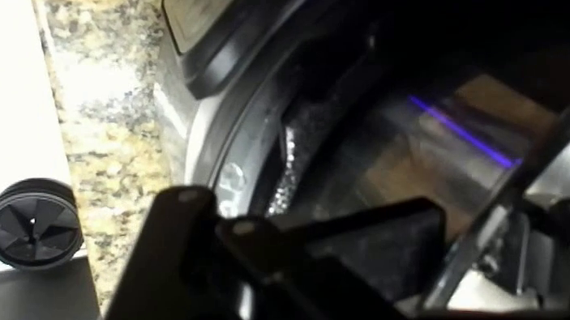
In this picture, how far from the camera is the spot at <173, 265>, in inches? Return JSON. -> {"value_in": 4}
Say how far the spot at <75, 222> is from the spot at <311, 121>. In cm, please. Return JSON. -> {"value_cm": 44}
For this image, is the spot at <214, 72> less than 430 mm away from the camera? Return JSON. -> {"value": true}
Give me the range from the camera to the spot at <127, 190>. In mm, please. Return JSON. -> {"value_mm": 395}
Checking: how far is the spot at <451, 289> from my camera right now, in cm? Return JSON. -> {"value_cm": 9}
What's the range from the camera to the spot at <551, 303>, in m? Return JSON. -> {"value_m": 0.09}
